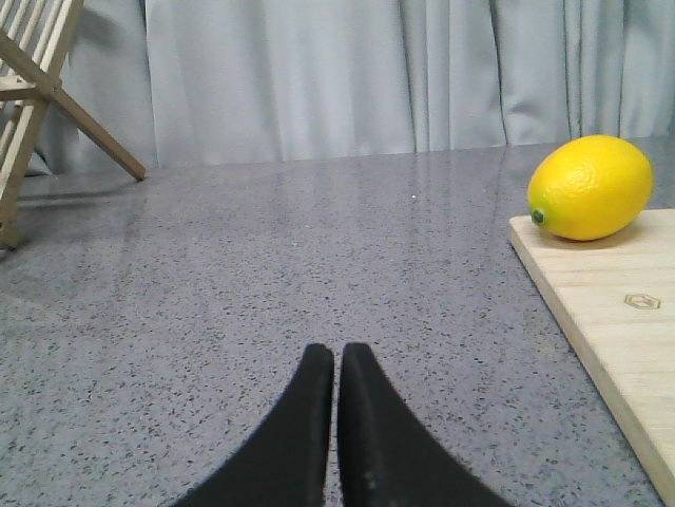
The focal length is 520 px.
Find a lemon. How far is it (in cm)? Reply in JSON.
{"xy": [592, 187], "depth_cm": 32.2}
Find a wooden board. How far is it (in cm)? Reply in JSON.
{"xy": [608, 289], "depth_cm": 29.2}
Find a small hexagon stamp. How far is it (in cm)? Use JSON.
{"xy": [643, 301], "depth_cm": 27.8}
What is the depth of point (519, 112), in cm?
70.3
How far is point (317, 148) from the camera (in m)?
0.747
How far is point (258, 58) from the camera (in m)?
0.712
